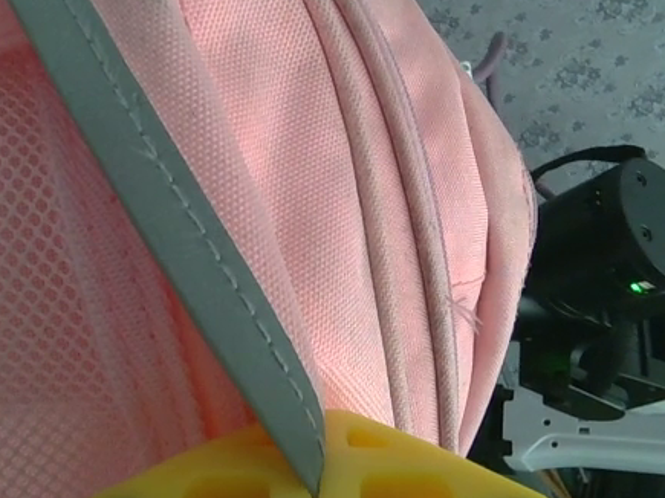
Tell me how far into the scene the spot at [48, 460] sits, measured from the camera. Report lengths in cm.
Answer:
Along the camera's viewing axis, the spot at [48, 460] is 9.6 cm out.
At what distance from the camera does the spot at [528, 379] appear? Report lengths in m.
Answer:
From the viewpoint of this photo, the spot at [528, 379] is 0.295 m away.
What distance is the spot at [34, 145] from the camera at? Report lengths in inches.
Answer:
From where the picture was taken, the spot at [34, 145] is about 3.7 in away.
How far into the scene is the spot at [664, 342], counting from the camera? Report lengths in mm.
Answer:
In camera coordinates, the spot at [664, 342] has a depth of 290 mm.
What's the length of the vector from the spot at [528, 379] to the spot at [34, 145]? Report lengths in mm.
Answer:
The straight-line distance between the spot at [528, 379] and the spot at [34, 145] is 259 mm.
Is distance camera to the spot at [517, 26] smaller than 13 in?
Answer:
No
